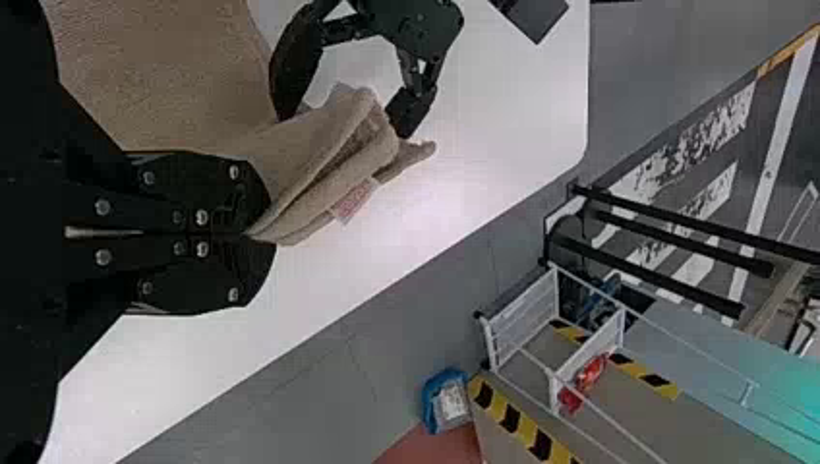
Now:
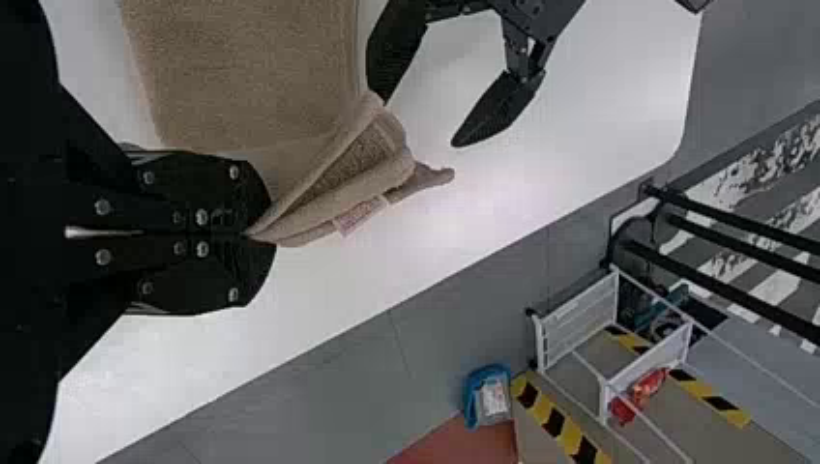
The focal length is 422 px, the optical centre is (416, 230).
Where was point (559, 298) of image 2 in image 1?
[505, 298]
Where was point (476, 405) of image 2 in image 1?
[435, 411]
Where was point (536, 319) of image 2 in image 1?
[485, 321]
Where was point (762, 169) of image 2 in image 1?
[672, 162]
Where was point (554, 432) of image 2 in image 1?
[511, 428]
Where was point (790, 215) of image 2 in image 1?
[699, 202]
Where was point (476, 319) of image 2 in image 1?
[427, 327]
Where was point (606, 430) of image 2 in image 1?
[558, 420]
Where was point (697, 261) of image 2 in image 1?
[625, 252]
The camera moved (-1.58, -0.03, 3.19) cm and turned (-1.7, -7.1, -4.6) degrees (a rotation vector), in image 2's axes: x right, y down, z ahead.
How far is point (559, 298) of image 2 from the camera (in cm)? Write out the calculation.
Same point in image 1: (505, 298)
Lens distortion: small
With the camera's turn undone = (505, 298) rotated by (1.7, 7.1, 4.6) degrees = (555, 297)
Parallax in x = 555 − 559 = -4 px, too small to triangulate
Estimated depth ≈ 213.7 cm
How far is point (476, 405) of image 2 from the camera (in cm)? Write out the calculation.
Same point in image 1: (435, 411)
Lens distortion: small
With the camera's turn undone = (435, 411) rotated by (1.7, 7.1, 4.6) degrees = (473, 401)
Parallax in y = 401 − 405 = -4 px, too small to triangulate
Estimated depth ≈ 201.1 cm
